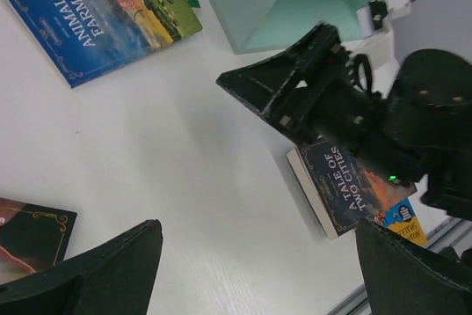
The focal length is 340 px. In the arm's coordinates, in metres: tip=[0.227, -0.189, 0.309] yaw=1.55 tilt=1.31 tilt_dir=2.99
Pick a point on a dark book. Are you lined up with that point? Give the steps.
Dark book: pixel (18, 238)
Spot straight below the gripper: (147, 292)
Gap right in the image: about -0.135 m
Gap up in the image: about 0.041 m
Image right, in the arm's axes = (cos(yaw), sin(yaw)) = (cos(1.55), sin(1.55)) = (0.021, 1.000)
Image up, in the arm's axes = (-sin(yaw), cos(yaw)) = (-1.000, 0.021)
Move = gap right * image right + gap up * image up = -0.135 * (0.021, 1.000) + 0.041 * (-1.000, 0.021) = (-0.044, -0.134) m
Target = tip + move = (0.227, -0.189) + (-0.044, -0.134) = (0.183, -0.323) m
Distance to move = sqrt((-0.044)^2 + (-0.134)^2) = 0.141 m
Lined up (within 0.02 m)? 0.141 >= 0.02, so no
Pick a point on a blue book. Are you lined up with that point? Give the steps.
Blue book: pixel (96, 20)
Spot straight below the gripper: (147, 292)
Gap right in the image: about -0.118 m
Gap up in the image: about 0.334 m
Image right, in the arm's axes = (cos(yaw), sin(yaw)) = (cos(1.55), sin(1.55)) = (0.021, 1.000)
Image up, in the arm's axes = (-sin(yaw), cos(yaw)) = (-1.000, 0.021)
Move = gap right * image right + gap up * image up = -0.118 * (0.021, 1.000) + 0.334 * (-1.000, 0.021) = (-0.336, -0.111) m
Target = tip + move = (0.227, -0.189) + (-0.336, -0.111) = (-0.109, -0.300) m
Distance to move = sqrt((-0.336)^2 + (-0.111)^2) = 0.354 m
Lined up (within 0.02 m)? 0.354 >= 0.02, so no
